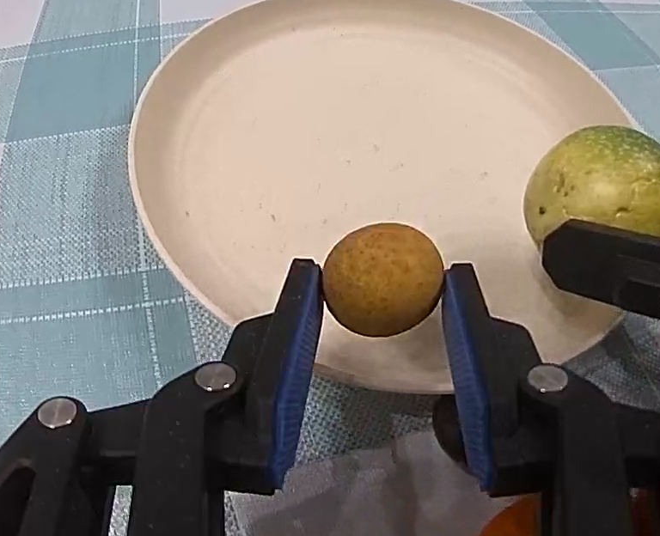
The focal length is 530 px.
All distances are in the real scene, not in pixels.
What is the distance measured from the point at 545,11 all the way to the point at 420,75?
154 millimetres

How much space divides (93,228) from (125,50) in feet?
0.414

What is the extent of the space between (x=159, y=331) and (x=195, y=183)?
0.065 metres

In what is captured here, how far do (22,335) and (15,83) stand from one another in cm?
15.6

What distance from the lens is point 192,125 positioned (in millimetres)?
227

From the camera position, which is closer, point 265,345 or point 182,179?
point 265,345

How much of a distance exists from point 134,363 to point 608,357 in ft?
0.588

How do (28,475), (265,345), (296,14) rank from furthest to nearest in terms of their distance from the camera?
(296,14) > (265,345) > (28,475)

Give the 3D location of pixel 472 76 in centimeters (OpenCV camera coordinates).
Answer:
(7.7, -10.3, 26.7)

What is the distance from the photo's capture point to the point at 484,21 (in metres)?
0.268

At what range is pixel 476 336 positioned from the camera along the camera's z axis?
96mm

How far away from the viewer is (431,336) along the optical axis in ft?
0.586

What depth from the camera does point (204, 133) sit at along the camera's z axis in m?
0.228

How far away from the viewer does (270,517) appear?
0.157m

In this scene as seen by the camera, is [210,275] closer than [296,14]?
Yes

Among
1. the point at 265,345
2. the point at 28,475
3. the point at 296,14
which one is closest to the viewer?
the point at 28,475

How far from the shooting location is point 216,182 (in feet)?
0.715

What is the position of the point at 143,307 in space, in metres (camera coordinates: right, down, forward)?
(-0.070, 0.018, 0.192)

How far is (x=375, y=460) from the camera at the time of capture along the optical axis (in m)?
0.169

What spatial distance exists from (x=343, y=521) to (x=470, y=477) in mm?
45

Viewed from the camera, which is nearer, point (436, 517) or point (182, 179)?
point (436, 517)

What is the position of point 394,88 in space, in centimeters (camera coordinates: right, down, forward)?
(3.3, -9.2, 25.8)

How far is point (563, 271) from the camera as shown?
136mm
